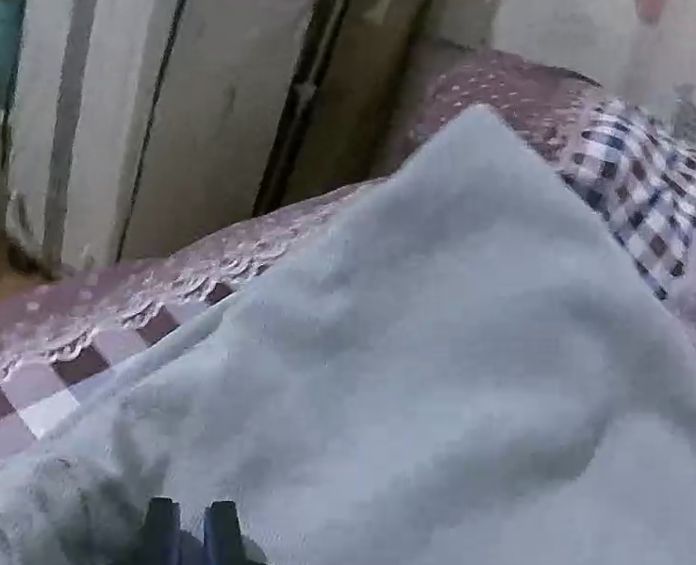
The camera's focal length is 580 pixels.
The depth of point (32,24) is eighty centimetres.
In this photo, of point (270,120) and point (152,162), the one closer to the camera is point (152,162).
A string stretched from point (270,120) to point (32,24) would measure forty-six centimetres.
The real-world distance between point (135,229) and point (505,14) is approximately ninety-five centimetres.
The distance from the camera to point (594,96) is eighty-three centimetres.
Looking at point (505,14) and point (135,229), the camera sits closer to point (135,229).
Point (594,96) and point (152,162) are seventy centimetres apart.
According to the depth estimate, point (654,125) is eighty-five centimetres from the camera.
